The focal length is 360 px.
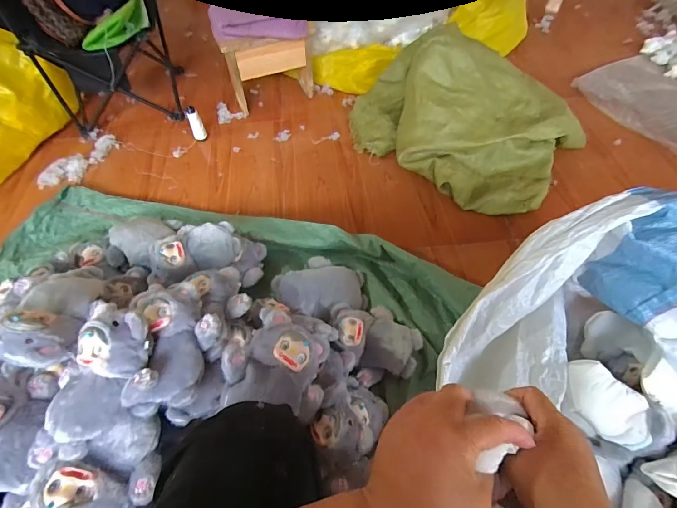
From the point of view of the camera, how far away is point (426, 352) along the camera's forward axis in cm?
73.8

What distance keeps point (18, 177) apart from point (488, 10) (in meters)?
1.679

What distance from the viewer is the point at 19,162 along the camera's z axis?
108.8cm

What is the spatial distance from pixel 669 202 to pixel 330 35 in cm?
109.2

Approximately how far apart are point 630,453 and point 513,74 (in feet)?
3.261

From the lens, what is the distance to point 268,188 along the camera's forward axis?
105.0 centimetres

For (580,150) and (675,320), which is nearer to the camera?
(675,320)

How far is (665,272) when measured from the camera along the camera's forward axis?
21.36 inches

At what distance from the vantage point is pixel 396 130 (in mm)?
1116

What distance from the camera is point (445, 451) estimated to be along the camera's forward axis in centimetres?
24.2

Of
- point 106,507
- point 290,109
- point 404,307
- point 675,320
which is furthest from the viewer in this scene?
point 290,109

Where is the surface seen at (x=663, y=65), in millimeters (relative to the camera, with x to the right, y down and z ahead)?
(1181, -684, 1321)

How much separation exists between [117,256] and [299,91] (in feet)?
2.785

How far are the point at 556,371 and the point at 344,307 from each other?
39.9cm

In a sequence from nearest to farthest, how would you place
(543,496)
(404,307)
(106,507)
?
(543,496), (106,507), (404,307)

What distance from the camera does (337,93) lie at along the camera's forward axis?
1.300 meters

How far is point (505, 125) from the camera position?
0.999m

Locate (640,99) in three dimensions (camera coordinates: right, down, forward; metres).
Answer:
(1.037, -0.533, 1.250)

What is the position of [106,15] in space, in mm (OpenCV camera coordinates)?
(-662, -680, 1036)

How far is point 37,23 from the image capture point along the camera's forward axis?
1002 mm

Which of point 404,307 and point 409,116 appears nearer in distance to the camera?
point 404,307

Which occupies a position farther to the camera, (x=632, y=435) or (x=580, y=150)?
(x=580, y=150)

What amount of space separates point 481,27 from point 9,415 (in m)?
1.695
